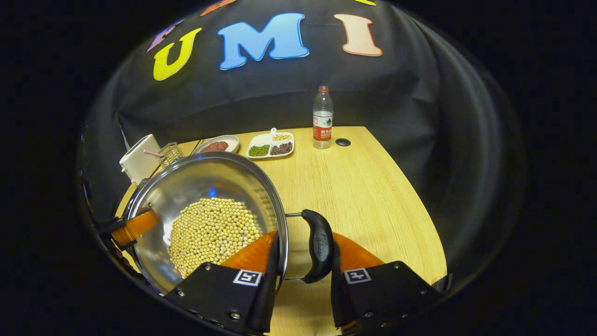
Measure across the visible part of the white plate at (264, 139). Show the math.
Physical size ≈ 16.7 cm
Opposite edges: (248, 145), (294, 140)
Apparent size = √((294 - 248)² + (145 - 140)²) = 46 px
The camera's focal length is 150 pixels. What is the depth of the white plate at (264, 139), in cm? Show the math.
Depth = focal length · physical size / apparent size = 150 · 16.7 / 46 = 54.5 cm
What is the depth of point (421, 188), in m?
0.643
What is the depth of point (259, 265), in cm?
7.7
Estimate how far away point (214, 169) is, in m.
0.203
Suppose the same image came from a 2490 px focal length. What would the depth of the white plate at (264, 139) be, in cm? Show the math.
Depth = focal length · physical size / apparent size = 2490 · 16.7 / 46 = 904.0 cm
